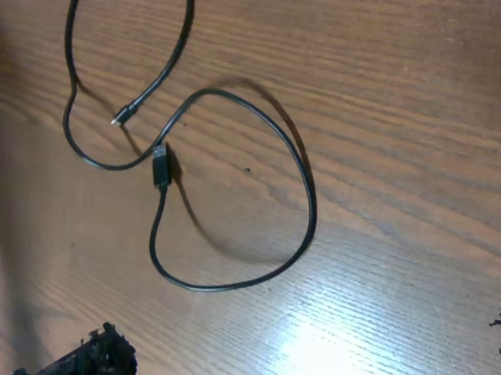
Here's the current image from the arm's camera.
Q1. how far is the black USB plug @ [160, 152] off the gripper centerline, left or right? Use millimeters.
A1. 127 to the left

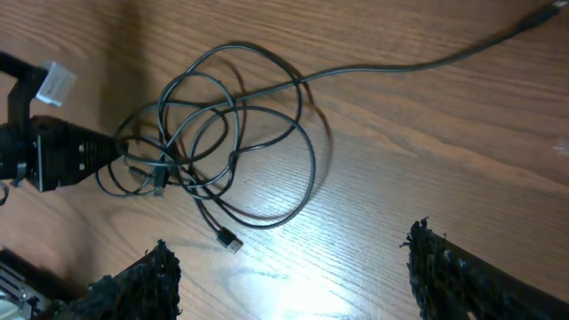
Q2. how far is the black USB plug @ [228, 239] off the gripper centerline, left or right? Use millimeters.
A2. 69 to the left

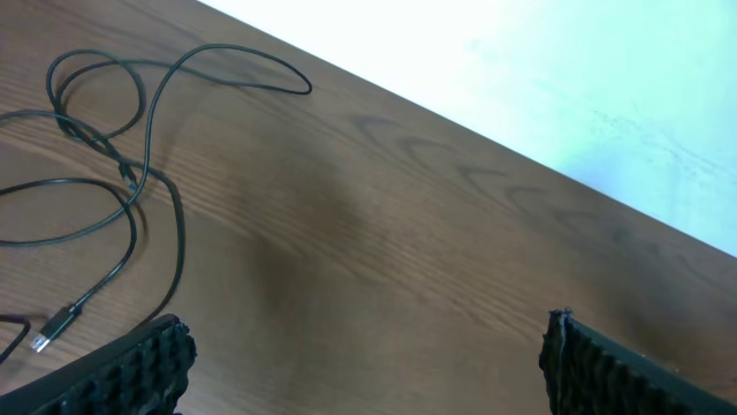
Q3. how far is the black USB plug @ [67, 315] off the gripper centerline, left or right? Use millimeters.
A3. 290 to the left

